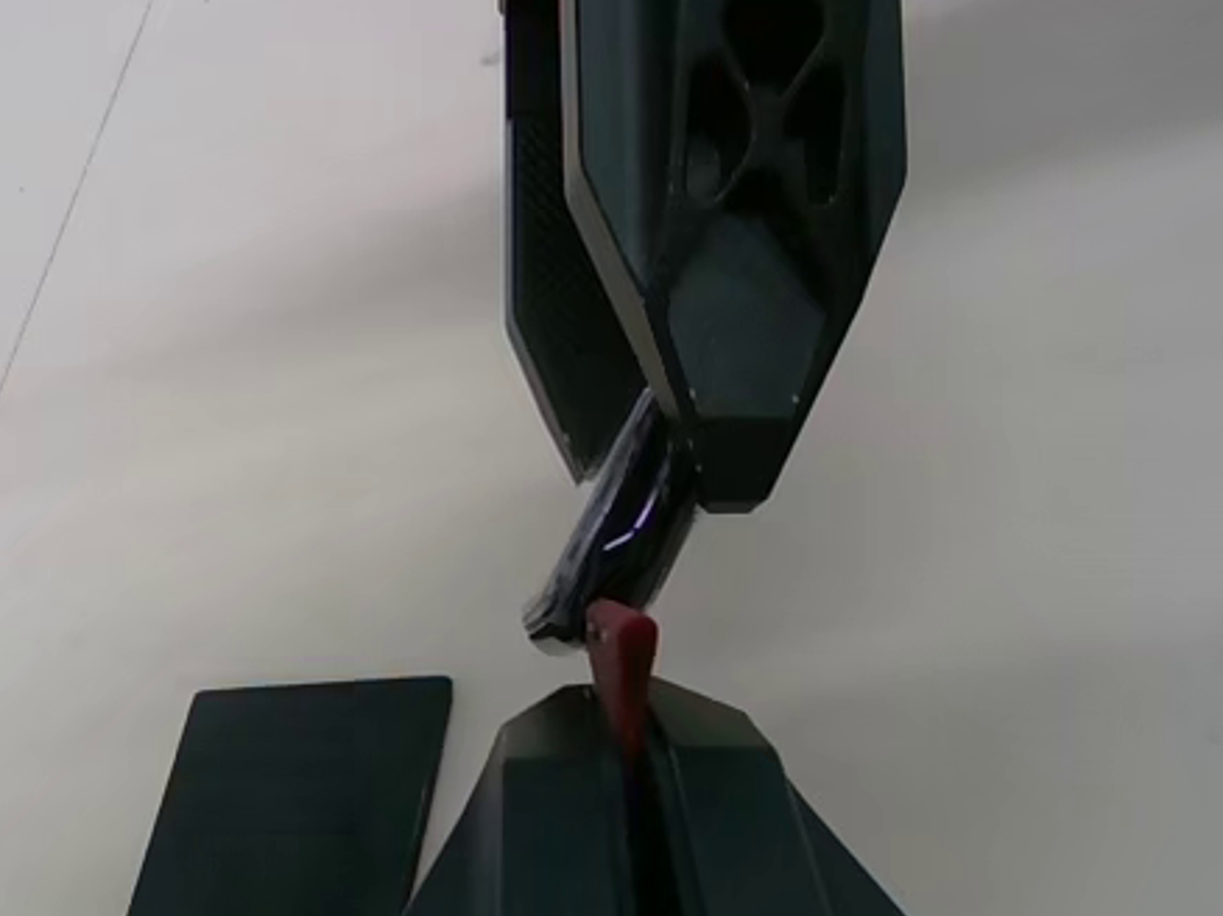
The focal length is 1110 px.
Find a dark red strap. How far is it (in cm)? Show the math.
Pixel: (621, 649)
Edges: (622, 607), (622, 752)
Size in pixels = 752 − 607 = 145 px
Real size ≈ 1.1 cm
Depth = focal length × real size / size in pixels = 1110 × 1.1 / 145 = 8.4 cm
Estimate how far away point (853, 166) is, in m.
0.090
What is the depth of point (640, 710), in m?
0.082
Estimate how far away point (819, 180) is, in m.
0.089
